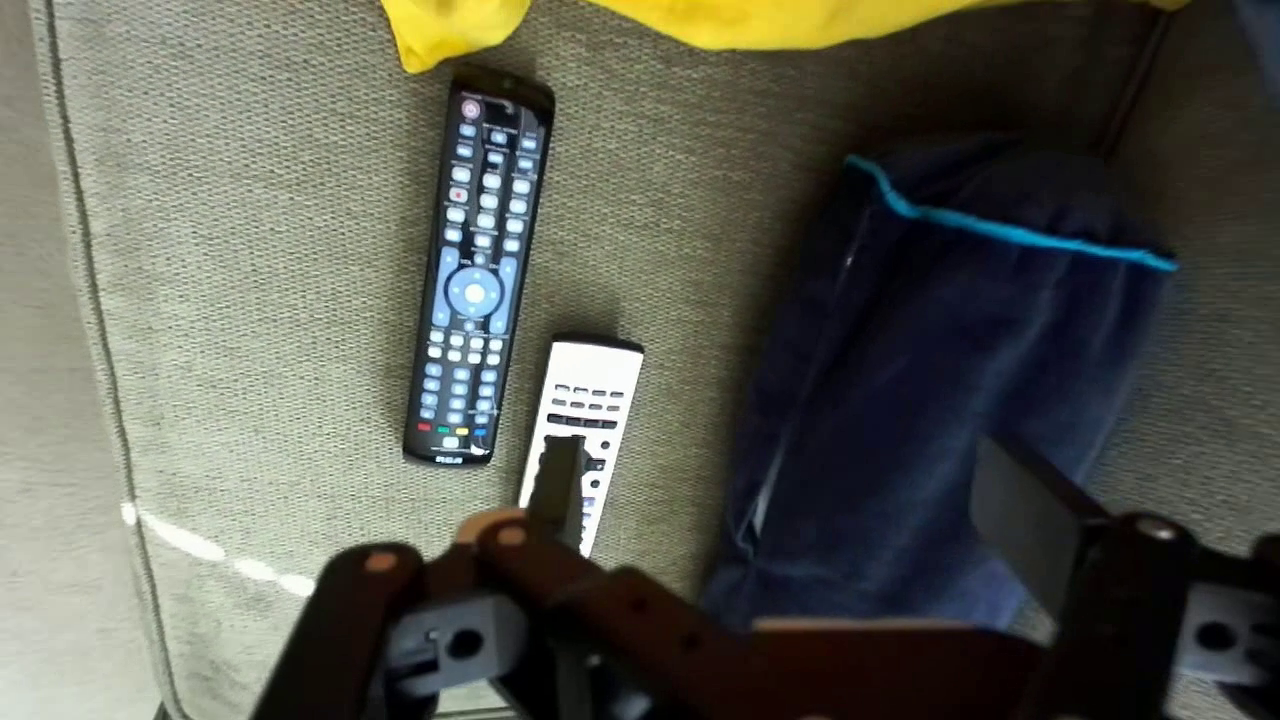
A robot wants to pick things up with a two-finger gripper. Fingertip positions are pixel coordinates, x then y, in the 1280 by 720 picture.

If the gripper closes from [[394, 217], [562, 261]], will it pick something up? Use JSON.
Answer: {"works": true}

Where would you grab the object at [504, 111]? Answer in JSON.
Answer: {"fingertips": [[404, 271], [540, 294]]}

